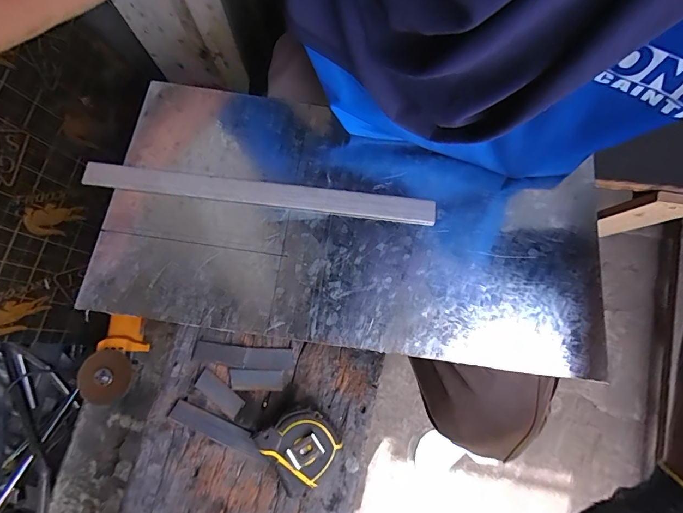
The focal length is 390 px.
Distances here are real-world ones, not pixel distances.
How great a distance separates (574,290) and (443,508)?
631 mm

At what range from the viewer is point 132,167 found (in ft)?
1.339

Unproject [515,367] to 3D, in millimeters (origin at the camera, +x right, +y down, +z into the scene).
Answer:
(163, 104, 365)

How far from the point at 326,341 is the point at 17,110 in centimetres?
62.5

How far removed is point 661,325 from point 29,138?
127.1cm

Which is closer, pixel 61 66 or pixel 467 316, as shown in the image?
pixel 467 316

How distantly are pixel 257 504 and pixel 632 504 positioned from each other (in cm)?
34.8

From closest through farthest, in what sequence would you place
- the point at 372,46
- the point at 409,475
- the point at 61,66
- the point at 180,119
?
the point at 372,46 → the point at 180,119 → the point at 61,66 → the point at 409,475

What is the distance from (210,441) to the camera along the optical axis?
44.3cm

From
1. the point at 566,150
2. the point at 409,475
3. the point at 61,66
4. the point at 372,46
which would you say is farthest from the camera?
the point at 409,475

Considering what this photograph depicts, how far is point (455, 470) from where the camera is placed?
81.4cm

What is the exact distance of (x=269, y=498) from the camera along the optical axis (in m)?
0.432

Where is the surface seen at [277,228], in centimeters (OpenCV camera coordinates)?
(-6.5, -2.9, 40.0)

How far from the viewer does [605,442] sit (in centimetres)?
83.7

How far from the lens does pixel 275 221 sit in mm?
402

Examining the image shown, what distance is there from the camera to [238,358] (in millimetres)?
456

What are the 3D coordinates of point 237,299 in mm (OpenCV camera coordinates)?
(-99, 41, 375)

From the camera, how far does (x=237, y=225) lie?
0.399 m

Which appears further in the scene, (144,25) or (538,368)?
(144,25)

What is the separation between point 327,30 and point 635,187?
0.613 meters

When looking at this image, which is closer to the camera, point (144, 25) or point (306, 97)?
point (306, 97)

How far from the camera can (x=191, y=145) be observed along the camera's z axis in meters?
0.419

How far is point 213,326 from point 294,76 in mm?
284
